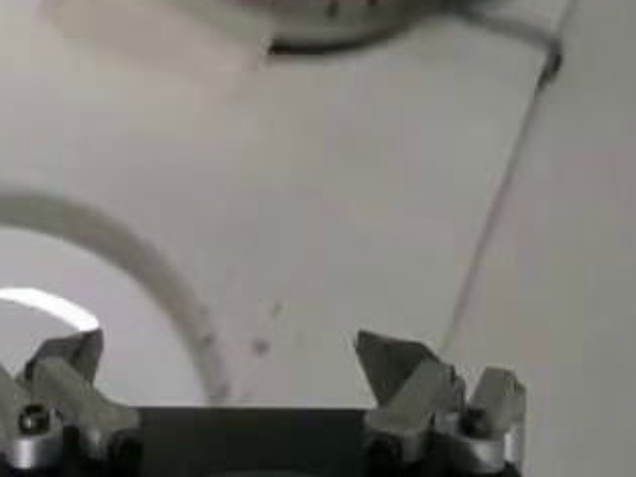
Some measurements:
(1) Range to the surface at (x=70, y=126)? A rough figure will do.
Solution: Approximately 16 in.
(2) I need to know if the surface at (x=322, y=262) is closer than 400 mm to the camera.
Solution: no
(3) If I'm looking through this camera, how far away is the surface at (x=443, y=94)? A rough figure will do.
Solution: The depth is 21 in.
